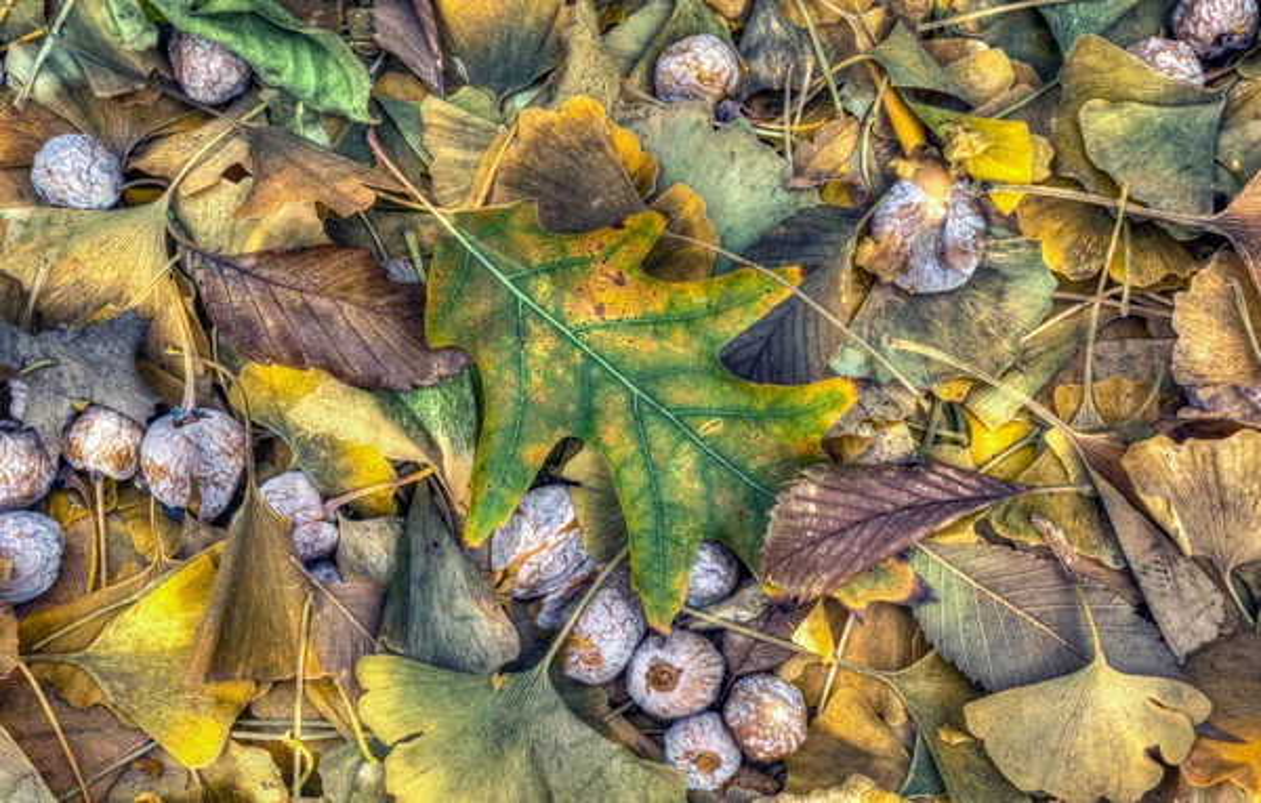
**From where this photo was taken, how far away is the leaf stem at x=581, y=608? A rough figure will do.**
Approximately 310 mm

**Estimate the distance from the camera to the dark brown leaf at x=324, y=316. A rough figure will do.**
Approximately 302 mm

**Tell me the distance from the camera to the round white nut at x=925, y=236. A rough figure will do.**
Approximately 310 mm

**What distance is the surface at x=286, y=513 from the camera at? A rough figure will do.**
Approximately 313 mm

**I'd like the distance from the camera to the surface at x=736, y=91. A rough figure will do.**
Approximately 327 mm

